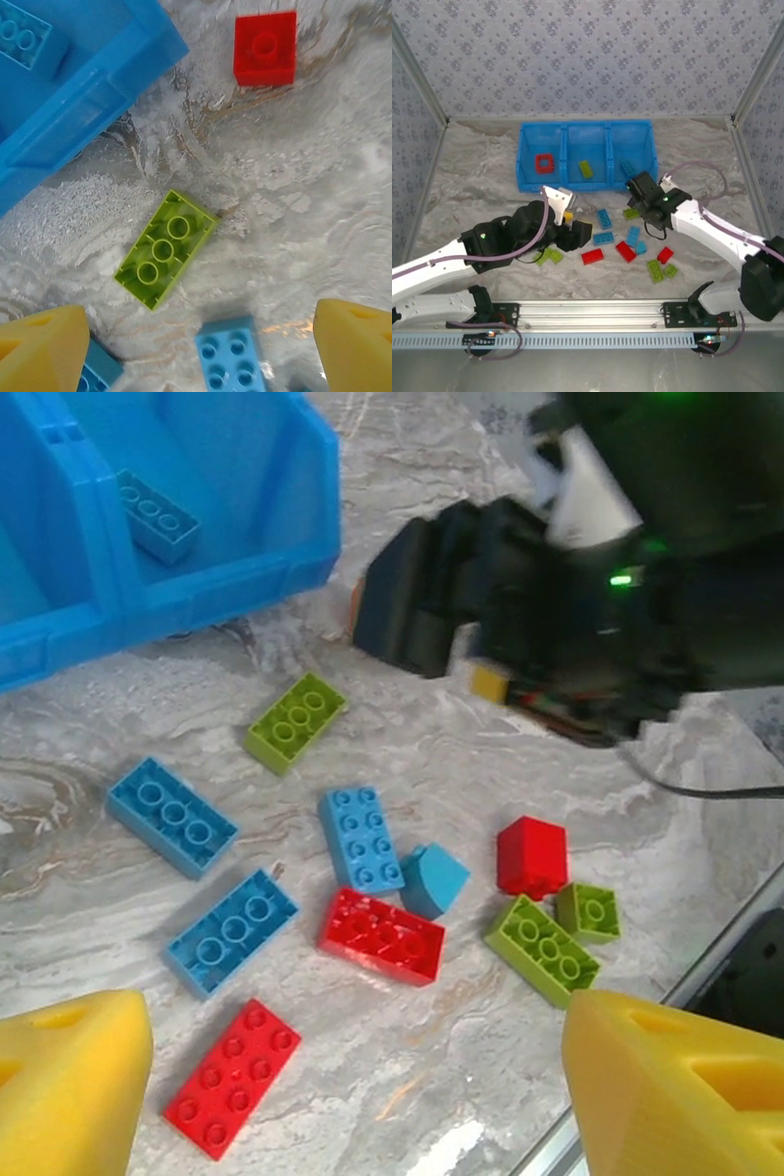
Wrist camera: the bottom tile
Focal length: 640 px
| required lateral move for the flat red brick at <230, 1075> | Left |
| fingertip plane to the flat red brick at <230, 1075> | 135 mm |
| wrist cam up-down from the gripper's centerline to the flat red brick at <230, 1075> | 172 mm down |
